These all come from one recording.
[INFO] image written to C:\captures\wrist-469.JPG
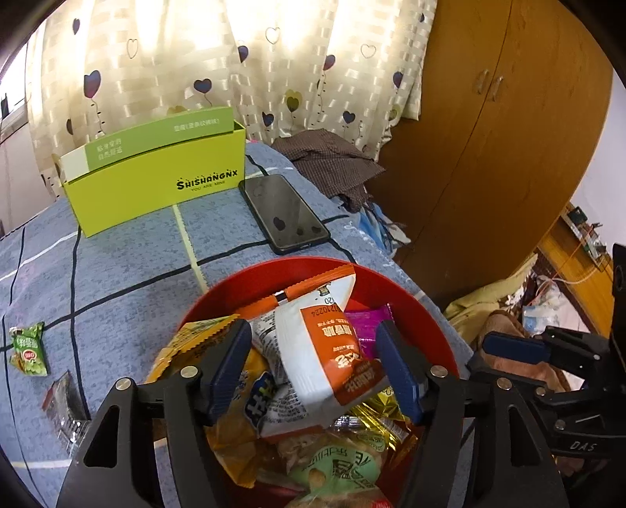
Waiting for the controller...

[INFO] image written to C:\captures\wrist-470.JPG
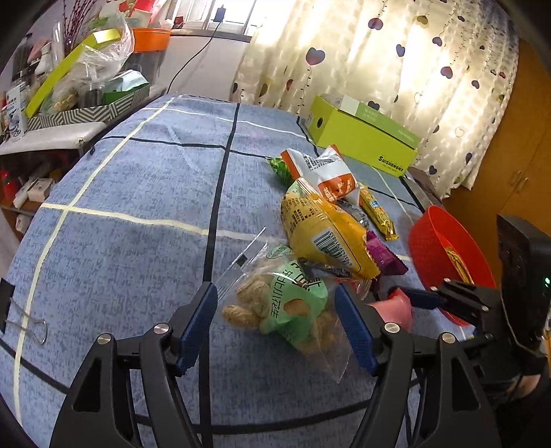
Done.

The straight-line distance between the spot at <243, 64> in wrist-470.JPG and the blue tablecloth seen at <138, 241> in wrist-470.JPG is 66.7 centimetres.
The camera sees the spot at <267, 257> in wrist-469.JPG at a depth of 26.9 centimetres.
